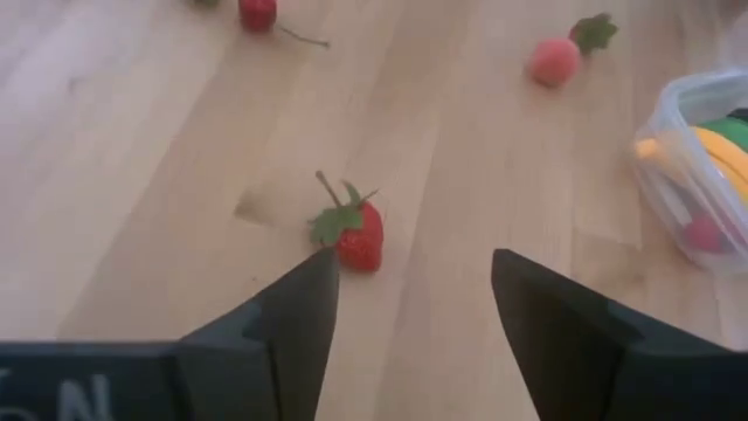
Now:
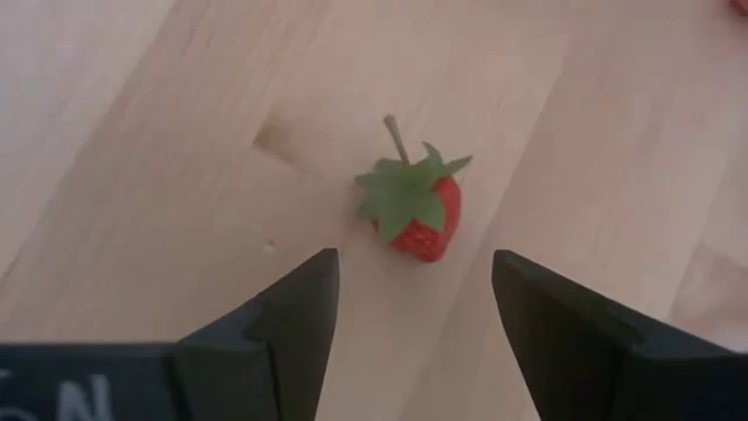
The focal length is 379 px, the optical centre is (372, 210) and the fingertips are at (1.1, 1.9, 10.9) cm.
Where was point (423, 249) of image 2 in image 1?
[360, 256]
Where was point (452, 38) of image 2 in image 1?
[358, 123]
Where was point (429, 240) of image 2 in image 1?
[364, 249]
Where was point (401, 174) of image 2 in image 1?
[336, 211]
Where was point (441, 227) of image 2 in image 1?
[368, 235]
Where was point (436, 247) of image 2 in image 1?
[373, 258]
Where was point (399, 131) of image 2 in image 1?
[326, 178]
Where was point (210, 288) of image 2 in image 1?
[211, 317]
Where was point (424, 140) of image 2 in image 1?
[343, 180]
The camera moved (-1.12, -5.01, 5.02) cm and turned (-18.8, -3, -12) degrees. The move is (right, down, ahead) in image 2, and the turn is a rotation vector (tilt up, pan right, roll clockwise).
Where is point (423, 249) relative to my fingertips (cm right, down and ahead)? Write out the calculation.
Same point in image 1: (360, 256)
Lens distortion: small
With the camera's turn undone = (360, 256) rotated by (18.8, 3, 12) degrees = (384, 130)
Disparity in y = 130 − 249 = -119 px
Pixels from centre = 130 − 210 = -80 px
Depth = (focal length × move down − pixels from centre × move ahead) ÷ disparity = (379 × (-5.01) − (-80) × 5.02) ÷ (-119) = (-1898.79 − (-401.6)) ÷ (-119) = -1497.19 ÷ (-119) = 12.6 cm
Right of the camera = (x − centre x) × depth ÷ focal length = (423 − 372) × 12.6 ÷ 379 = 1.7 cm
Down from the camera = (y − centre y) × depth ÷ focal length = (249 − 210) × 12.6 ÷ 379 = 1.3 cm
Offset = (right, down, depth) − fingertips = (1.7, 1.3, 12.6) − (1.1, 1.9, 10.9) = (0.6, -0.6, 1.7) cm
Between the fingers? no
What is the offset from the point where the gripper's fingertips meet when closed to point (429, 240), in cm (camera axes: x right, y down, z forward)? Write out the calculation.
Same point in image 1: (364, 249)
Lens distortion: small
With the camera's turn undone = (364, 249) rotated by (18.8, 3, 12) degrees = (389, 123)
Disparity in y = 123 − 240 = -117 px
Pixels from centre = 123 − 210 = -87 px
Depth = (focal length × move down − pixels from centre × move ahead) ÷ disparity = (379 × (-5.01) − (-87) × 5.02) ÷ (-117) = (-1898.79 − (-436.74)) ÷ (-117) = -1462.05 ÷ (-117) = 12.5 cm
Right of the camera = (x − centre x) × depth ÷ focal length = (429 − 372) × 12.5 ÷ 379 = 1.9 cm
Down from the camera = (y − centre y) × depth ÷ focal length = (240 − 210) × 12.5 ÷ 379 = 1.0 cm
Offset = (right, down, depth) − fingertips = (1.9, 1.0, 12.5) − (1.1, 1.9, 10.9) = (0.8, -0.9, 1.6) cm
Between the fingers? no
